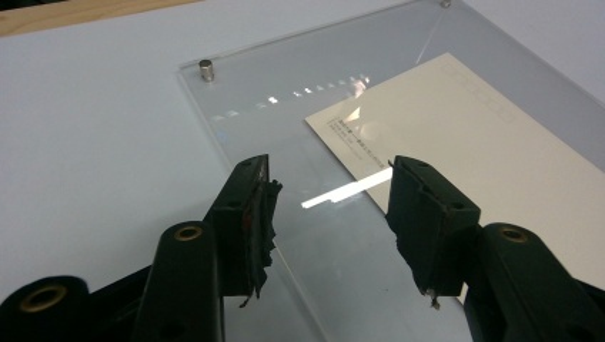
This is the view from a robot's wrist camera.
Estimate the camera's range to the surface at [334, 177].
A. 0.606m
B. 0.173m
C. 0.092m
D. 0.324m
B
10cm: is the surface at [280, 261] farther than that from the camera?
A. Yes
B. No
A
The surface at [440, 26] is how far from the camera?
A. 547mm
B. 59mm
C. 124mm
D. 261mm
D
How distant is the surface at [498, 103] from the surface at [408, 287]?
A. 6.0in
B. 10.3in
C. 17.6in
A
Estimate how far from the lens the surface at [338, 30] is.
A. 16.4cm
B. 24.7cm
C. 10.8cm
B
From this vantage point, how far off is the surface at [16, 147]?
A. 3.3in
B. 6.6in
B
